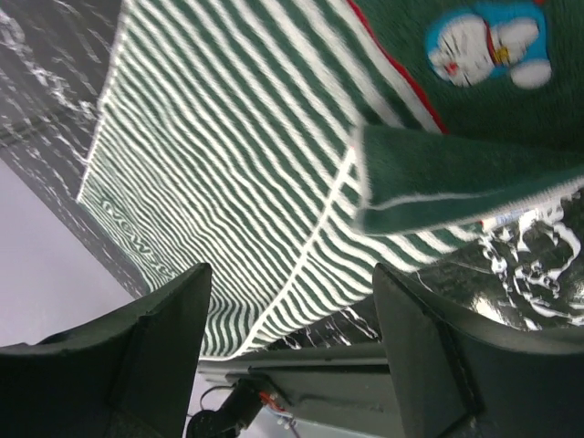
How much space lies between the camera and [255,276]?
16.04 inches

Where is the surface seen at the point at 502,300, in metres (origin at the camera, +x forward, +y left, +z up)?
(0.227, -0.133, -0.050)

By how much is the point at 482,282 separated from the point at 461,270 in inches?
0.57

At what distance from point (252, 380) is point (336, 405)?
0.675ft

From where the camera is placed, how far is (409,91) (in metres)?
0.182

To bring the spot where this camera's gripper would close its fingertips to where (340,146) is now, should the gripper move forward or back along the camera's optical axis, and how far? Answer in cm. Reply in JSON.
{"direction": "forward", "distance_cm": 7.9}

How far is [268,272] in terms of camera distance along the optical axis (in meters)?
0.384

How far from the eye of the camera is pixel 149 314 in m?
0.089

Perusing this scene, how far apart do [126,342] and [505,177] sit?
160 millimetres

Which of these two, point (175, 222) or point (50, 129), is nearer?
point (175, 222)

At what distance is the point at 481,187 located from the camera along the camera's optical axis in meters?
0.162

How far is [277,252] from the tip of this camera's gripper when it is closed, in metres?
0.200

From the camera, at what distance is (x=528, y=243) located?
194 mm

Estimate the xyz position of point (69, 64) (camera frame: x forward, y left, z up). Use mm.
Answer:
(369, 236, 166)

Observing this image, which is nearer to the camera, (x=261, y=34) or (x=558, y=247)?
(x=558, y=247)

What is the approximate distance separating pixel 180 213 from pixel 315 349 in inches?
9.18

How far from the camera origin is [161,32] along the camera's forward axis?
261 mm

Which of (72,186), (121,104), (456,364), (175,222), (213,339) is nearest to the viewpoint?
(456,364)

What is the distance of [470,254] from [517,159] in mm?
80

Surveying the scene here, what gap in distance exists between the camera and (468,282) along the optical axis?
235mm

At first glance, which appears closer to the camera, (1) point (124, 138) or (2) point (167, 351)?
(2) point (167, 351)

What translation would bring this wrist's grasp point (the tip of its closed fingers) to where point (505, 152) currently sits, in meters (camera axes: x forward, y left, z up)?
(0.010, -0.096, 0.051)

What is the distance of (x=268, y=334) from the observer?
403mm

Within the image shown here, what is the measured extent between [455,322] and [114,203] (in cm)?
55.1

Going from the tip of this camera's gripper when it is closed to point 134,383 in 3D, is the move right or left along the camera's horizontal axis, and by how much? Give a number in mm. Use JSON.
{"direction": "left", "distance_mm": 34}

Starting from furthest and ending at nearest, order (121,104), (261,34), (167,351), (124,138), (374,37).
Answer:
(124,138)
(121,104)
(261,34)
(374,37)
(167,351)

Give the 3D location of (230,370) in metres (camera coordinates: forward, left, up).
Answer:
(0.723, 0.132, -0.300)
